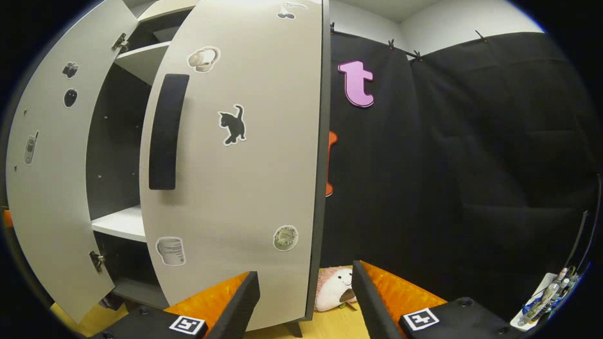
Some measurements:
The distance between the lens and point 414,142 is 91cm.
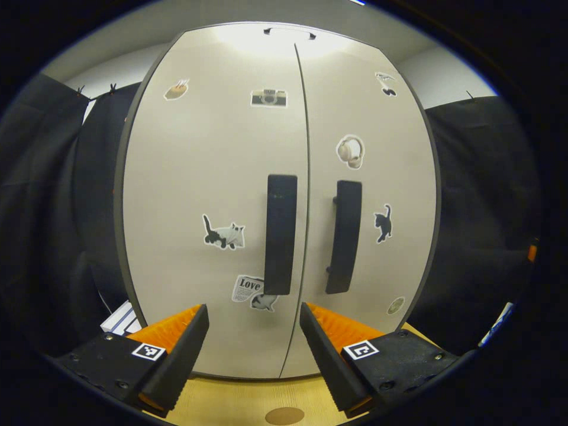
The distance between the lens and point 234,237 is 20cm.
